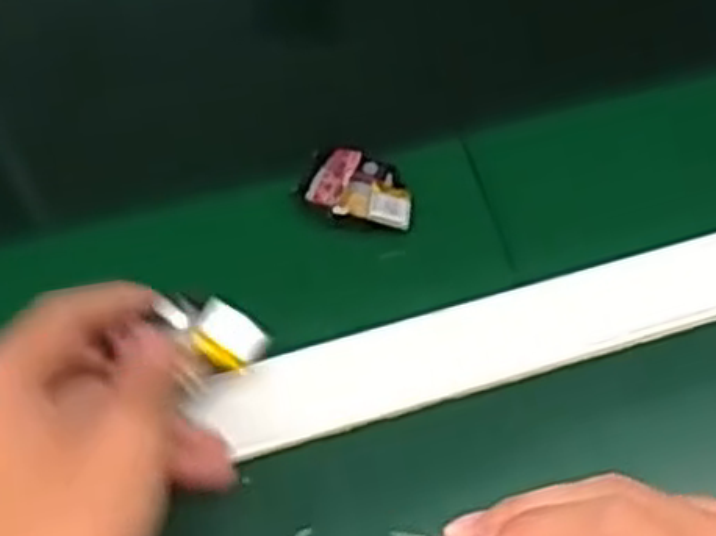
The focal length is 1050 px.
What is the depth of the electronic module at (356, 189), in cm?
50.1
